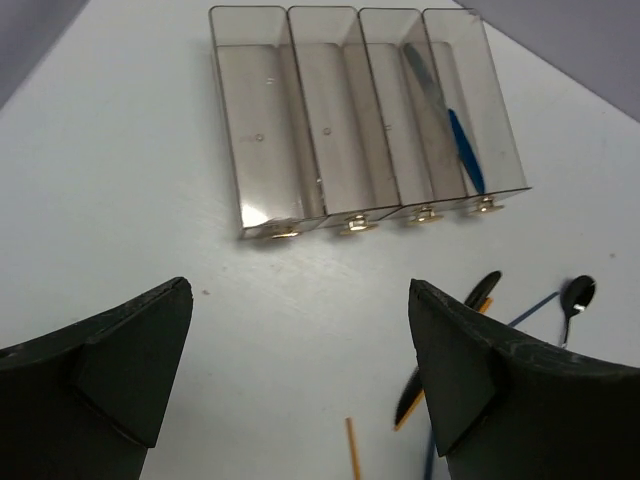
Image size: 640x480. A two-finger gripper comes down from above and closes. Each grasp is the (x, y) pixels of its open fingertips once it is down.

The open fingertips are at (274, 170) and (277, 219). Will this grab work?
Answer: No

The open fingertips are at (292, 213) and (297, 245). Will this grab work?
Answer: Yes

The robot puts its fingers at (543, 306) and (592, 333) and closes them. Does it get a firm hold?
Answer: No

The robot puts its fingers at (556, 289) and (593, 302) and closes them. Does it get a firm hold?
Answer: Yes

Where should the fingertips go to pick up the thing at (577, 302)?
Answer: [[550, 283], [598, 307]]

